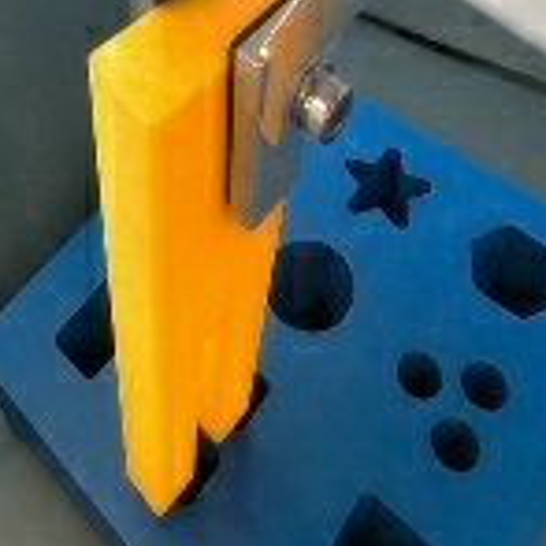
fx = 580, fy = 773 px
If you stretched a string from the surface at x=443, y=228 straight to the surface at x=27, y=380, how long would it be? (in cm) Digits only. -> 21
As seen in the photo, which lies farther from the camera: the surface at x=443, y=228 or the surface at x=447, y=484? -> surface at x=443, y=228
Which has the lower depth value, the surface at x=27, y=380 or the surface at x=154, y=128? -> surface at x=154, y=128
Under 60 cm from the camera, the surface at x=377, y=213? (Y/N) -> Y
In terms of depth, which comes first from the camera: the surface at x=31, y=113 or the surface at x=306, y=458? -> surface at x=306, y=458
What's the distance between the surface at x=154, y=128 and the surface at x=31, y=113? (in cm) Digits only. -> 22
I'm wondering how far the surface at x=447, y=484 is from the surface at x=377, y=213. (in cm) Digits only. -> 11
